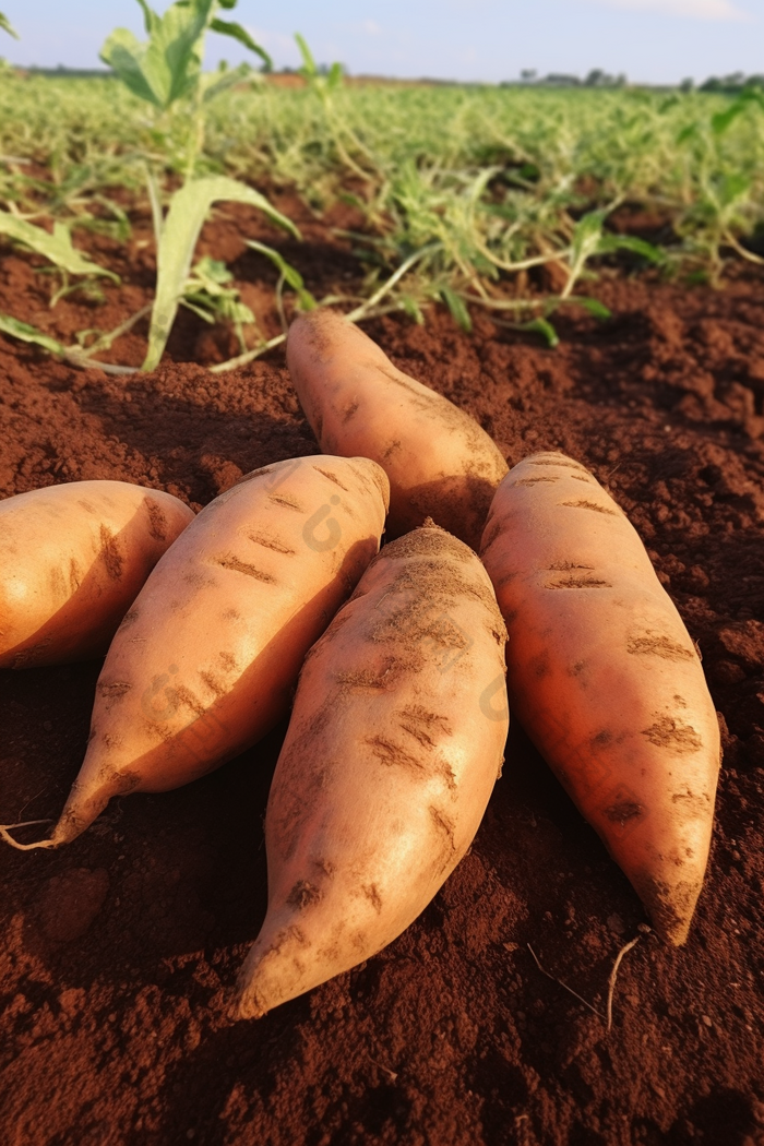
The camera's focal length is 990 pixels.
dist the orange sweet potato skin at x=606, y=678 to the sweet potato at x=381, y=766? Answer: Straight line: 8.8 centimetres.
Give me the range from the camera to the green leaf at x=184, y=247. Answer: 59.6 centimetres, roughly.
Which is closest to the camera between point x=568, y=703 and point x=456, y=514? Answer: Point x=568, y=703, I think.
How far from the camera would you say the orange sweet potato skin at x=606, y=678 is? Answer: I'd estimate 33.2 centimetres.
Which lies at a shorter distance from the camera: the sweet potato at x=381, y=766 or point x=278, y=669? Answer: The sweet potato at x=381, y=766 is nearer the lens.
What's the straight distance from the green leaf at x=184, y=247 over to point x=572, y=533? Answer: Estimated: 34.2 centimetres.
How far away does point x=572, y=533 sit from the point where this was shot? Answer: Around 37.7 centimetres.
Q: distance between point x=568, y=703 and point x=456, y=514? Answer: Looks like 12.7 centimetres.
